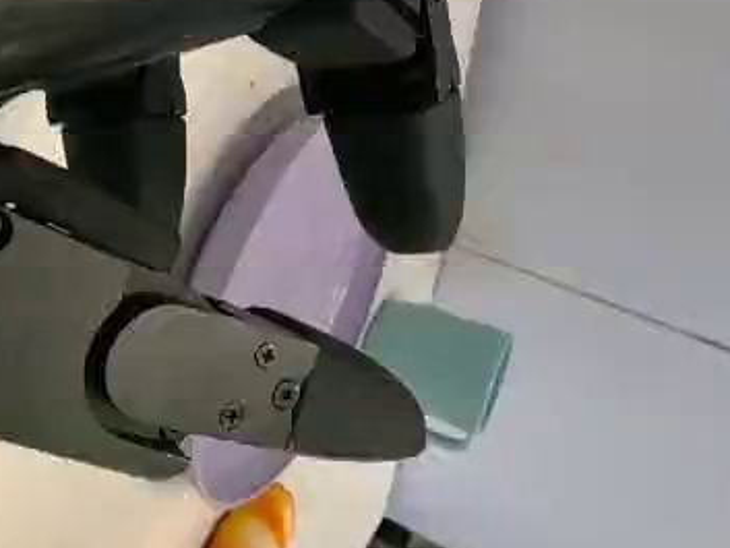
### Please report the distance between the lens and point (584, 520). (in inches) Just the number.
32

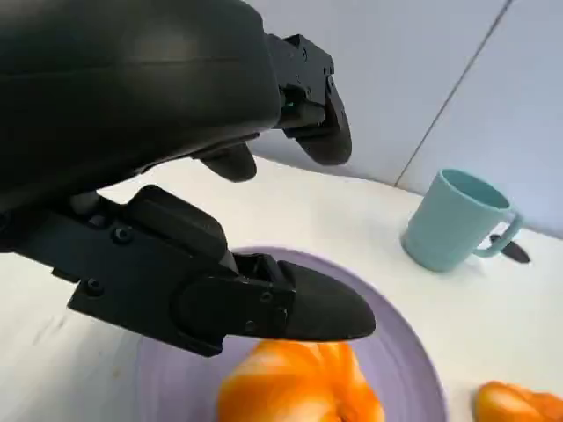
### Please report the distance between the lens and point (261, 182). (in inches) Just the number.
17

